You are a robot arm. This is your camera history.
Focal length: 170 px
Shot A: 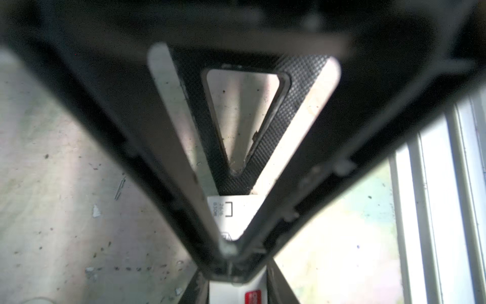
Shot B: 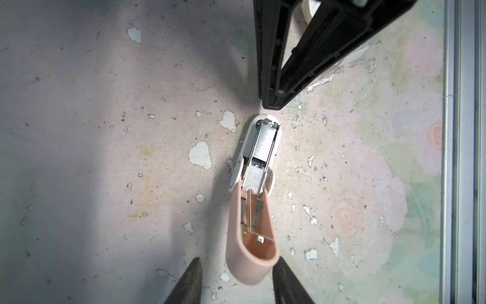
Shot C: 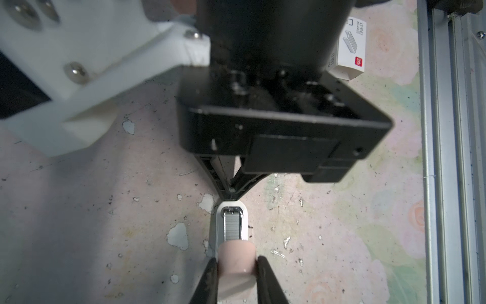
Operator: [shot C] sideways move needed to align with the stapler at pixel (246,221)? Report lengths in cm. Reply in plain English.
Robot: Compared with the fingertips, the stapler at pixel (246,221) sits off to the side by 0.9 cm right.
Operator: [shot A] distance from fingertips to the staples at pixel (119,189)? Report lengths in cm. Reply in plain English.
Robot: The gap between the jaw tips and the staples at pixel (119,189) is about 7.9 cm.
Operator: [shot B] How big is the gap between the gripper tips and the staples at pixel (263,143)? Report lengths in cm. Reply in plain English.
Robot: From the fingertips, the distance to the staples at pixel (263,143) comes to 7.8 cm.
